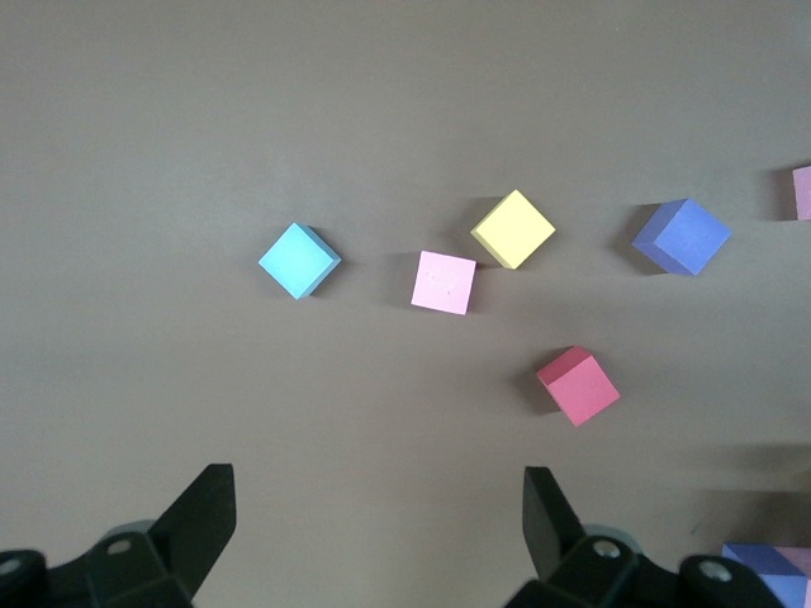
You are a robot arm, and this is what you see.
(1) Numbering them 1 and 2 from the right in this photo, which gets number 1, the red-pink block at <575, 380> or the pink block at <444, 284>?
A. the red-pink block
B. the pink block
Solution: A
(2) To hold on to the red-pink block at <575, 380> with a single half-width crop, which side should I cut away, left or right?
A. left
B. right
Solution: A
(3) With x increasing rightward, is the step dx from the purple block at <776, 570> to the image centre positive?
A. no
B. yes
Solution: A
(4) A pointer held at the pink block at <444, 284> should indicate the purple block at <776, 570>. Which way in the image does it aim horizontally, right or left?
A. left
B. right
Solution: B
